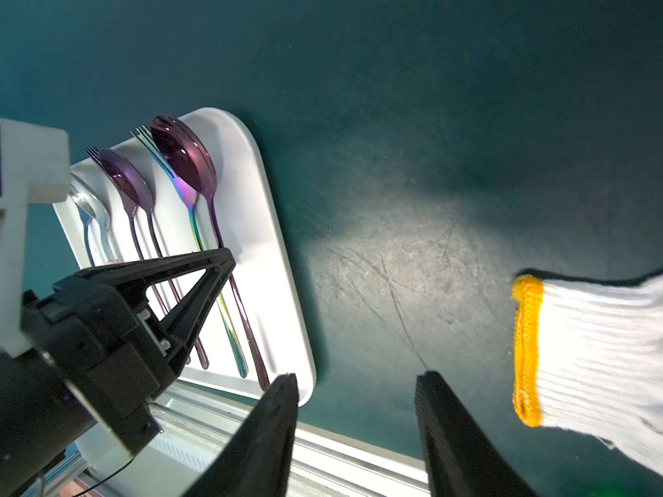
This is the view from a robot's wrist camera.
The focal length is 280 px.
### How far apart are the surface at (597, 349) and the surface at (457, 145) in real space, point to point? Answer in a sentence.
The vector from the surface at (597, 349) to the surface at (457, 145) has a length of 0.112 m.

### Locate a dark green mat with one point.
(427, 193)

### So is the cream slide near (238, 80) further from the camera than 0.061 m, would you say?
The camera can't see the cream slide from here.

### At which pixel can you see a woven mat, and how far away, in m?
I can't find the woven mat in this picture.

